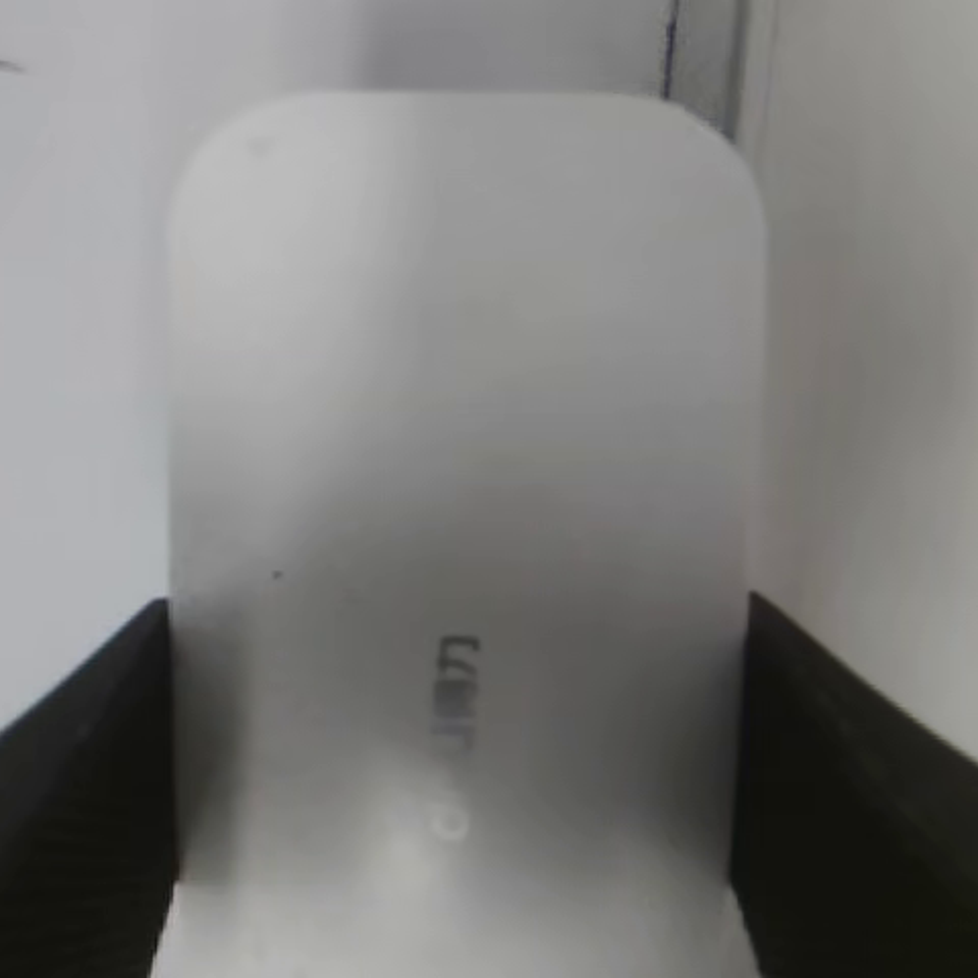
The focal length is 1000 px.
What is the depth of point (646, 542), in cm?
10.5
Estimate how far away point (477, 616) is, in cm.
10.5
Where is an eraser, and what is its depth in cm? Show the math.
Pixel: (457, 408)
Endpoints: (175, 532), (745, 542)
Size in the image = √((745 - 175)² + (542 - 532)²) = 570 px
Actual size ≈ 6.0 cm
Depth = focal length × actual size / size in the image = 1000 × 6.0 / 570 = 10.5 cm
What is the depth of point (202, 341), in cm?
10.3
